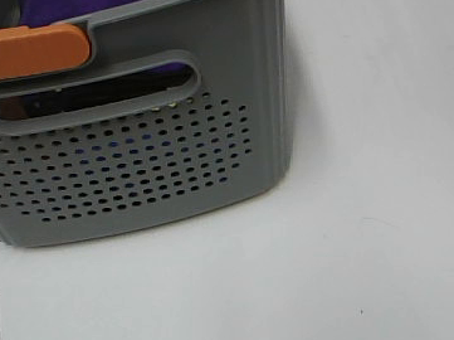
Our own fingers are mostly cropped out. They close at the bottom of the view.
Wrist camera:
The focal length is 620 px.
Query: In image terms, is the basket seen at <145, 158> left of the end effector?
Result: yes
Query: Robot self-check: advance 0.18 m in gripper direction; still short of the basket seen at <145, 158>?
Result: yes
